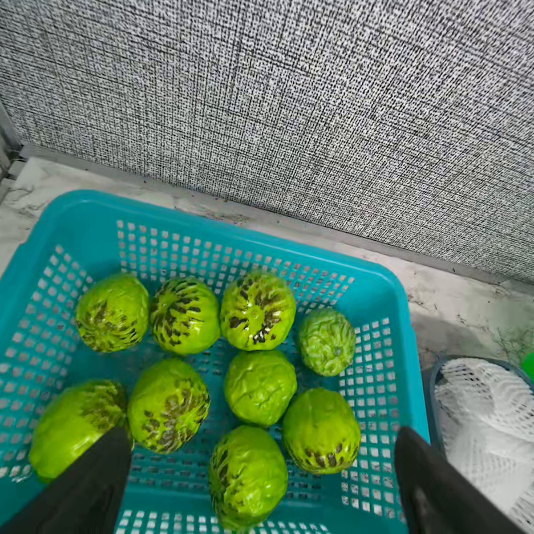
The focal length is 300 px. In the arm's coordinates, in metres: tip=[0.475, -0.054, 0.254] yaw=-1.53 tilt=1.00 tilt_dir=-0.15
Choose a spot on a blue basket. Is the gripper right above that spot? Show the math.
Blue basket: at (212, 230)
Where the gripper would land: (189, 445)
Offset right in the picture ~ -0.004 m
Offset up in the picture ~ 0.168 m
Picture right, in the arm's axes = (cos(yaw), sin(yaw)) = (cos(-1.53), sin(-1.53)) = (0.041, -0.999)
Picture up, in the arm's axes = (-sin(yaw), cos(yaw)) = (0.999, 0.041)
Move = offset right * picture right + offset up * picture up = -0.004 * (0.041, -0.999) + 0.168 * (0.999, 0.041) = (0.168, 0.011) m
Target = tip + move = (0.475, -0.054) + (0.168, 0.011) = (0.643, -0.043) m
Length of the move = sqrt(0.168**2 + 0.011**2) = 0.168 m
Lined up (within 0.02 m)? 0.168 >= 0.02, so no
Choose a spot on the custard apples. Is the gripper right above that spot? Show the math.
Custard apples: at (258, 310)
Where the gripper would land: (189, 445)
Offset right in the picture ~ 0.045 m
Offset up in the picture ~ 0.102 m
Picture right, in the arm's axes = (cos(yaw), sin(yaw)) = (cos(-1.53), sin(-1.53)) = (0.041, -0.999)
Picture up, in the arm's axes = (-sin(yaw), cos(yaw)) = (0.999, 0.041)
Move = offset right * picture right + offset up * picture up = 0.045 * (0.041, -0.999) + 0.102 * (0.999, 0.041) = (0.104, -0.041) m
Target = tip + move = (0.475, -0.054) + (0.104, -0.041) = (0.579, -0.095) m
Length of the move = sqrt(0.104**2 + (-0.041)**2) = 0.112 m
Lined up (within 0.02 m)? 0.112 >= 0.02, so no
